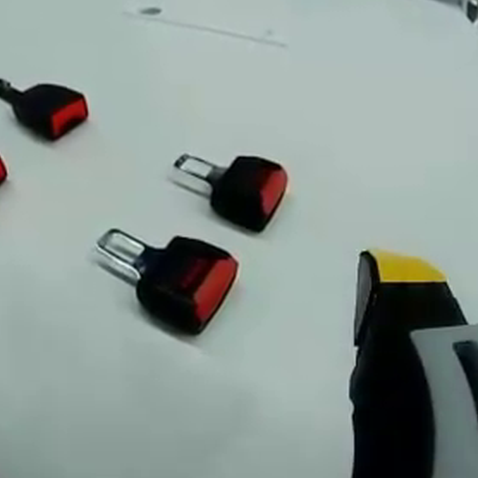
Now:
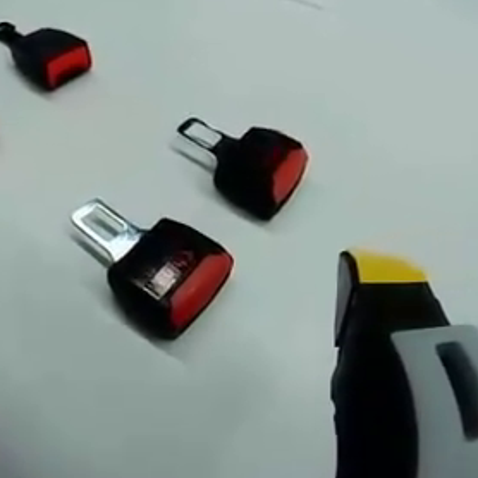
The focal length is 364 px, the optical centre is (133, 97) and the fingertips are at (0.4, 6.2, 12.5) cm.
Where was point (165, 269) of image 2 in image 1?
[185, 275]
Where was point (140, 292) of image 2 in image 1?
[165, 296]
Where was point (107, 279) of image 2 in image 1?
[135, 294]
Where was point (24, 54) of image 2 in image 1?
[24, 108]
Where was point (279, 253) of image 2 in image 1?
[275, 257]
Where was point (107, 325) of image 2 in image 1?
[136, 331]
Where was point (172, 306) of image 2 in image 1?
[196, 304]
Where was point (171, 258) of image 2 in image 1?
[188, 266]
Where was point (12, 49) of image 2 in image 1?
[12, 104]
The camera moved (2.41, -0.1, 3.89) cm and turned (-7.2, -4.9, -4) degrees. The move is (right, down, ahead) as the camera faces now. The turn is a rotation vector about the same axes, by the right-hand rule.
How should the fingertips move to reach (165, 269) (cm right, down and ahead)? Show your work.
Same point in image 1: (185, 275)
Lens distortion: too large to triangulate
Estimated depth ≈ 15.4 cm
Right of the camera ≈ 1.5 cm
Down from the camera ≈ 7.9 cm
Offset = (right, down, depth) − fingertips = (1.5, 7.9, 15.4) − (0.4, 6.2, 12.5) = (1.1, 1.7, 2.9) cm
Between the fingers? no
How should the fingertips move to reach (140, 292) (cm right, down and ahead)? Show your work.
Same point in image 1: (165, 296)
Lens distortion: too large to triangulate
Estimated depth ≈ 14.8 cm
Right of the camera ≈ 0.3 cm
Down from the camera ≈ 8.8 cm
Offset = (right, down, depth) − fingertips = (0.3, 8.8, 14.8) − (0.4, 6.2, 12.5) = (-0.1, 2.6, 2.3) cm
Between the fingers? no
